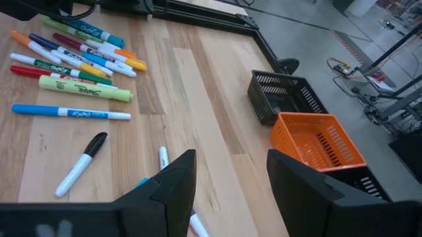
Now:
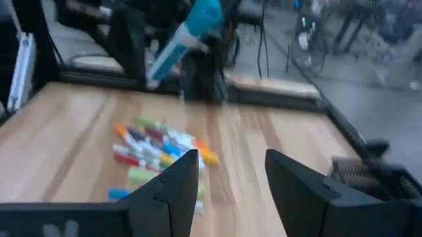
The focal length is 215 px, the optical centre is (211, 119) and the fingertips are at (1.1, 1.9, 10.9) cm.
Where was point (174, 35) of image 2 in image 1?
out of view
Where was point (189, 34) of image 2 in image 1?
out of view
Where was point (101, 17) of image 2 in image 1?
out of view
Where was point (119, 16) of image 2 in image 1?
out of view
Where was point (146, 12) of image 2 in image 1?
out of view
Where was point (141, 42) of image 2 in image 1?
out of view
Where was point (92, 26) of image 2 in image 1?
out of view
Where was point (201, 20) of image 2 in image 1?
out of view
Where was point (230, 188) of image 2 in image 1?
[158, 100]
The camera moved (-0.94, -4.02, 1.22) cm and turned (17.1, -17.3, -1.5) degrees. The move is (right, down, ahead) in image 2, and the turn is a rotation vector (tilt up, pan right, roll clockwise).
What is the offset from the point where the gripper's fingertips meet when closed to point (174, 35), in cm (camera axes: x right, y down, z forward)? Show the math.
Same point in image 1: out of view, so can't triangulate
Depth by eye ≈ 17.4 cm
Right of the camera = (x - centre x) * depth / focal length = (174 - 211) * 17.4 / 215 = -3.0 cm
Down from the camera = (y - centre y) * depth / focal length = (35 - 119) * 17.4 / 215 = -6.8 cm
From the fingertips = (right, down, depth) - fingertips = (-3.0, -6.8, 17.4) - (1.1, 1.9, 10.9) = (-4.1, -8.7, 6.5) cm
Would the fingertips close on that exact spot? no
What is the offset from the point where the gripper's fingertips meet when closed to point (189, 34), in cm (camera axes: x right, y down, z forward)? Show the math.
Same point in image 1: out of view, so can't triangulate
Depth by eye ≈ 16.5 cm
Right of the camera = (x - centre x) * depth / focal length = (189 - 211) * 16.5 / 215 = -1.7 cm
Down from the camera = (y - centre y) * depth / focal length = (34 - 119) * 16.5 / 215 = -6.5 cm
From the fingertips = (right, down, depth) - fingertips = (-1.7, -6.5, 16.5) - (1.1, 1.9, 10.9) = (-2.8, -8.4, 5.6) cm
Would the fingertips close on that exact spot? no
